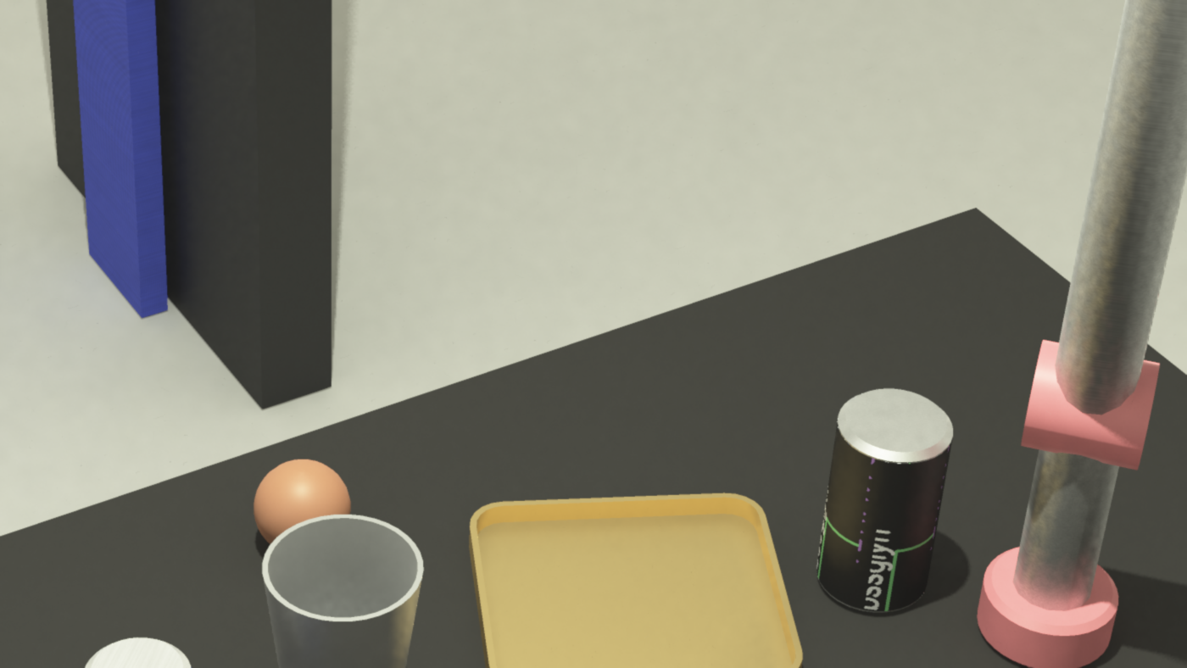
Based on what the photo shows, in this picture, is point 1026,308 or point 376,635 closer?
point 376,635

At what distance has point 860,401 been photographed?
1.58 meters

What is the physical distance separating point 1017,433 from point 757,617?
25.7 centimetres

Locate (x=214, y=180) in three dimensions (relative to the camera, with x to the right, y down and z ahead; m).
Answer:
(-0.422, -0.170, 3.070)

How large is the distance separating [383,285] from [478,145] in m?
0.34

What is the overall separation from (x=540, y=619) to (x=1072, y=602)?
0.30 m

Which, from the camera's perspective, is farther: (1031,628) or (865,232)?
(865,232)

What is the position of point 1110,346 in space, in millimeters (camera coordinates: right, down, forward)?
(271, 6, 1444)

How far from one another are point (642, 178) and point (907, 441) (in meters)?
2.05

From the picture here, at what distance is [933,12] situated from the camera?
3974mm

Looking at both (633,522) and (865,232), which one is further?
(865,232)

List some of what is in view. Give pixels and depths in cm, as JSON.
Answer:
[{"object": "can", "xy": [883, 499], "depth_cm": 156.4}]

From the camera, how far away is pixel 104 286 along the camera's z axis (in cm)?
332.5

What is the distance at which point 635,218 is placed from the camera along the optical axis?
3.51m

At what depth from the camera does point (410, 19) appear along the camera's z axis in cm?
387.1

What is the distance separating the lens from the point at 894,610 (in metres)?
1.62

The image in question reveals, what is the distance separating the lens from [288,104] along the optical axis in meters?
2.93

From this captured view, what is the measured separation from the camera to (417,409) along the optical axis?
174.8cm
